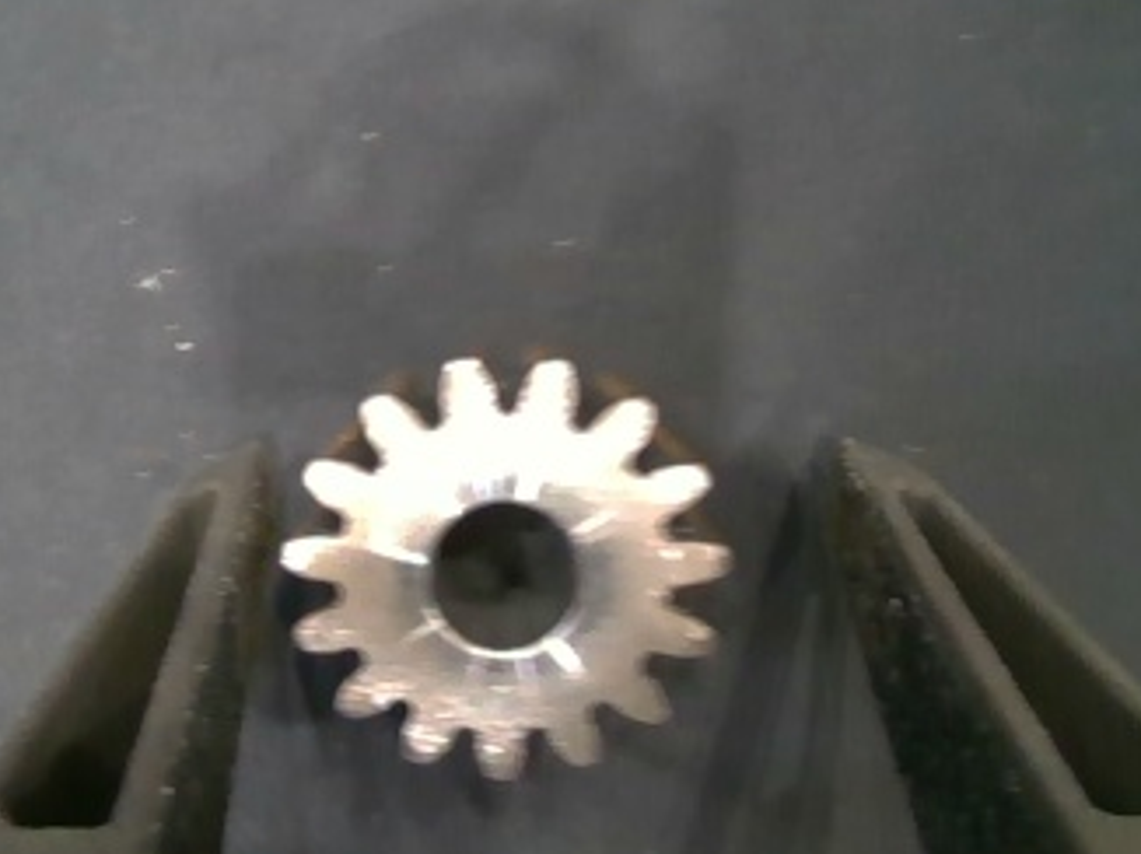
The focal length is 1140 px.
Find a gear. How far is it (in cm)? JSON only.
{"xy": [502, 481], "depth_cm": 11.1}
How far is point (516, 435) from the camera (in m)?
0.110
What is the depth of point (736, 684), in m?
0.136
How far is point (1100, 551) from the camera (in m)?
0.131
